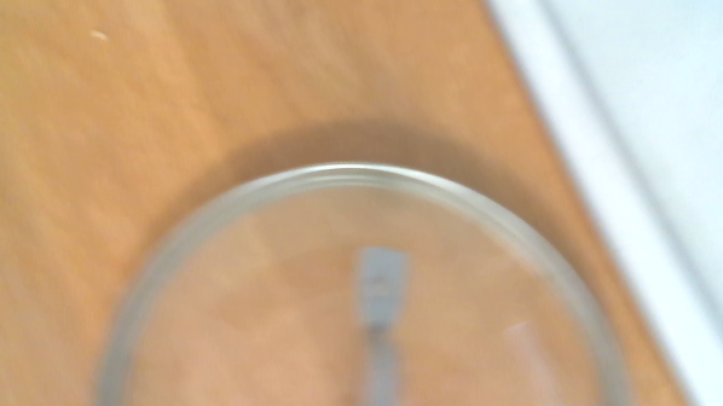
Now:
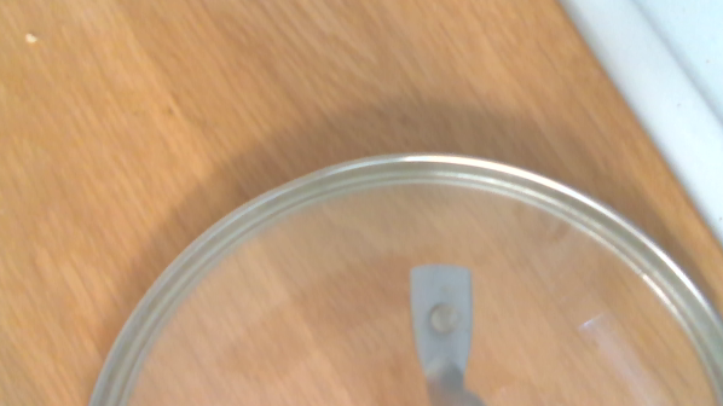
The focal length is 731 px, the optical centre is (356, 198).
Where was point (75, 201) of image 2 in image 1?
[119, 166]
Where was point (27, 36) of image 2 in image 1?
[95, 33]
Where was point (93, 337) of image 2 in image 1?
[120, 271]
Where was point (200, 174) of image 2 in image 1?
[215, 157]
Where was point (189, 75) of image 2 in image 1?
[218, 80]
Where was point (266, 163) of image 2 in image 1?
[268, 156]
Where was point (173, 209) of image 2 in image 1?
[193, 182]
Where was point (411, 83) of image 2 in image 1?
[389, 110]
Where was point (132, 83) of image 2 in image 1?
[174, 81]
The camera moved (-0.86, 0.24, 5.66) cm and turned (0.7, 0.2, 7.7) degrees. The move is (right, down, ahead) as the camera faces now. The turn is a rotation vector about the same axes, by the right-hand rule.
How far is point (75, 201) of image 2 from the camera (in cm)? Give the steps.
Same point in image 1: (119, 166)
Lens distortion: small
Without the rotation = (119, 166) rotated by (-0.7, -0.2, -7.7) degrees = (115, 207)
Shift in x = 115 - 75 = 40 px
Pixels from centre = 115 - 356 = -241 px
Depth = (focal length * move right - pixels from centre * move ahead) / shift = (731 * (-0.86) - (-241) * 5.66) / 40 = (-628.66 - (-1364.06)) / 40 = 735.4 / 40 = 18.4 cm
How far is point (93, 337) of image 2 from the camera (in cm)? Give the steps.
Same point in image 1: (120, 271)
Lens distortion: small
Without the rotation = (120, 271) rotated by (-0.7, -0.2, -7.7) degrees = (129, 311)
Shift in x = 129 - 93 = 36 px
Pixels from centre = 129 - 356 = -227 px
Depth = (focal length * move right - pixels from centre * move ahead) / shift = (731 * (-0.86) - (-227) * 5.66) / 36 = (-628.66 - (-1284.82)) / 36 = 656.16 / 36 = 18.2 cm
